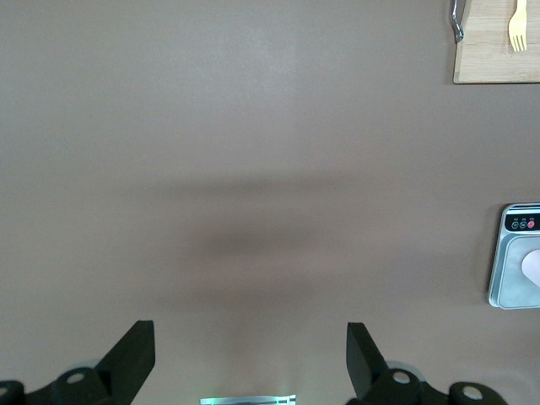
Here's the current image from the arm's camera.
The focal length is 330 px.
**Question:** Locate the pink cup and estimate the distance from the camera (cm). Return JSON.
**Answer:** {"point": null, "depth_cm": null}

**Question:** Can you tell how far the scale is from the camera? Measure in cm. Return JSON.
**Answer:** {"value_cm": 58.0}

